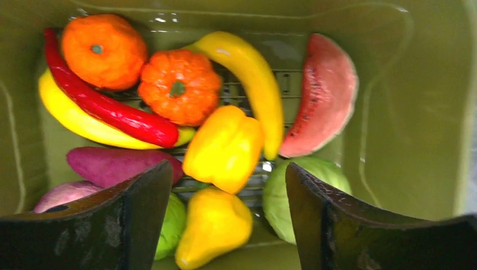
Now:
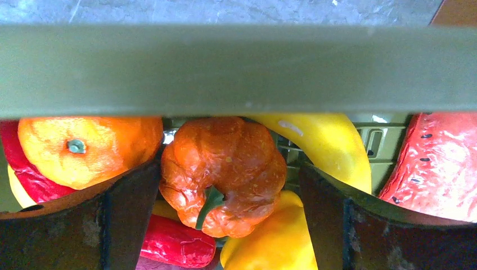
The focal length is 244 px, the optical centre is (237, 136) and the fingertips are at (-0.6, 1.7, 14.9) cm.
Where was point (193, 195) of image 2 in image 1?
[164, 88]
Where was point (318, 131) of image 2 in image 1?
[240, 53]
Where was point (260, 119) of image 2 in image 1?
[206, 49]
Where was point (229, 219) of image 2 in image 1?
[186, 102]
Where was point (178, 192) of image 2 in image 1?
[156, 85]
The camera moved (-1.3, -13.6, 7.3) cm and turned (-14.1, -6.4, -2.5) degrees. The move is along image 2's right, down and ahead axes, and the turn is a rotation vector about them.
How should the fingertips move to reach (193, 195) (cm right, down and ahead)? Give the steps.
In image 1: (164, 88)
Lens distortion: small
With the camera's turn undone = (164, 88) rotated by (14.1, 6.4, 2.5) degrees = (192, 20)
Parallax in y = 20 - 195 = -175 px
Pixels from centre = 20 - 136 = -116 px
Depth = (focal length × move down - pixels from centre × move ahead) / parallax = (244 × (-13.6) - (-116) × 7.3) / (-175) = (-3318.4 - (-846.8)) / (-175) = -2471.6 / (-175) = 14.1 cm
Right of the camera = (x - centre x) × depth / focal length = (193 - 237) × 14.1 / 244 = -2.5 cm
Down from the camera = (y - centre y) × depth / focal length = (195 - 136) × 14.1 / 244 = 3.4 cm
From the fingertips = (right, down, depth) - fingertips = (-2.5, 3.4, 14.1) - (-0.6, 1.7, 14.9) = (-1.9, 1.7, -0.8) cm
Would the fingertips close on that exact spot? yes
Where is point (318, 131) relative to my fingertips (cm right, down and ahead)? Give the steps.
In image 1: (240, 53)
Lens distortion: small
With the camera's turn undone = (240, 53) rotated by (14.1, 6.4, 2.5) degrees = (275, -22)
Parallax in y = -22 - 131 = -153 px
Pixels from centre = -22 - 136 = -158 px
Depth = (focal length × move down - pixels from centre × move ahead) / parallax = (244 × (-13.6) - (-158) × 7.3) / (-153) = (-3318.4 - (-1153.4)) / (-153) = -2165 / (-153) = 14.2 cm
Right of the camera = (x - centre x) × depth / focal length = (318 - 237) × 14.2 / 244 = 4.7 cm
Down from the camera = (y - centre y) × depth / focal length = (131 - 136) × 14.2 / 244 = -0.3 cm
From the fingertips = (right, down, depth) - fingertips = (4.7, -0.3, 14.2) - (-0.6, 1.7, 14.9) = (5.3, -2.0, -0.7) cm
Would the fingertips close on that exact spot? no
